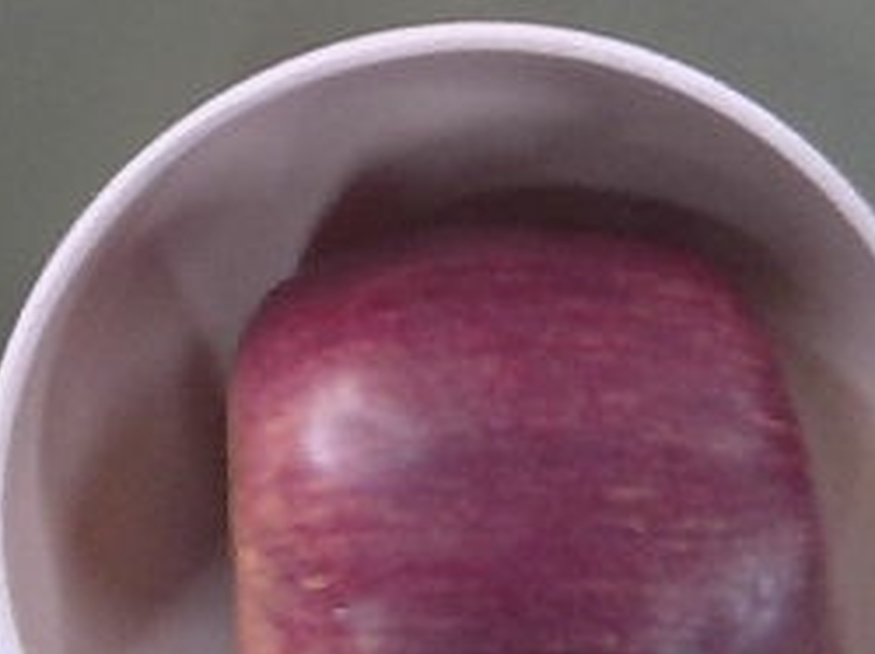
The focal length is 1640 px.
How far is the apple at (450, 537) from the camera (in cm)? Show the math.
True size ≈ 6.7 cm
Opposite edges: (232, 549), (816, 519)
Apparent size = √((816 − 232)² + (549 − 519)²) = 585 px
Distance = focal length × true size / apparent size = 1640 × 6.7 / 585 = 18.8 cm
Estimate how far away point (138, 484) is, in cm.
22.6
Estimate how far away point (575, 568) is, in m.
0.18
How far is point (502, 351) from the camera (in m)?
0.19
